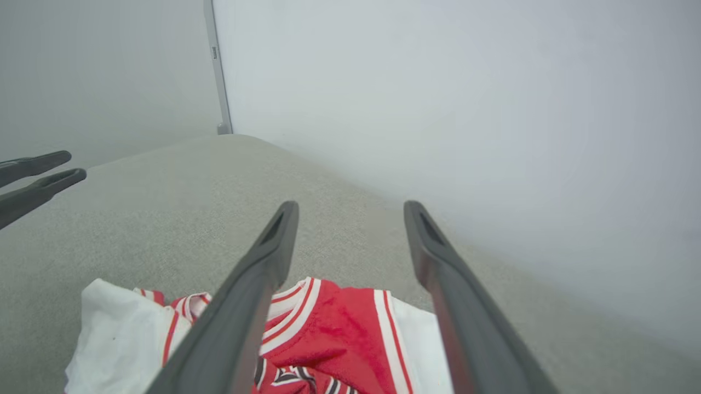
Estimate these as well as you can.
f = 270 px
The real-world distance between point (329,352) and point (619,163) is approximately 49.0 cm.
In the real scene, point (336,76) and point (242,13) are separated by 42.1 cm, point to point.
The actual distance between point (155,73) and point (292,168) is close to 67.2 cm.
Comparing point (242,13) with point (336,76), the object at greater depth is point (242,13).
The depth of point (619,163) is 38.9 cm.
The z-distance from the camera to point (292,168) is 53.9 cm.
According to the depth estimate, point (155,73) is 82.9 cm from the camera.
